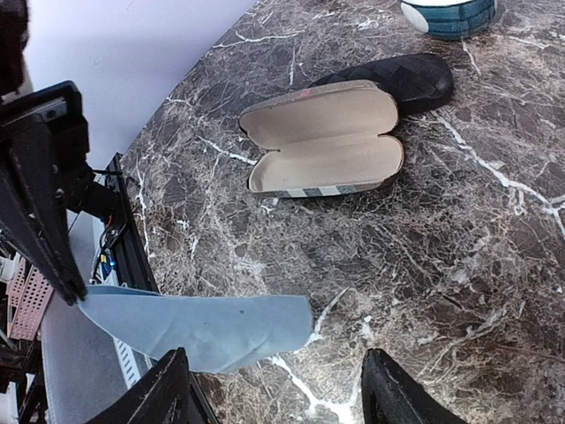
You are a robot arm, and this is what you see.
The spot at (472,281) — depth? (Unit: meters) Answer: 0.178 meters
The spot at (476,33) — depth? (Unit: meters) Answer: 0.227 meters
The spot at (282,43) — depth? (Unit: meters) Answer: 0.449 meters
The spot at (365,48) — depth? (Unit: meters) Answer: 0.334 meters
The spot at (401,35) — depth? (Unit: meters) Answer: 0.308 meters
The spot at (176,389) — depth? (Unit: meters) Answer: 0.082 meters
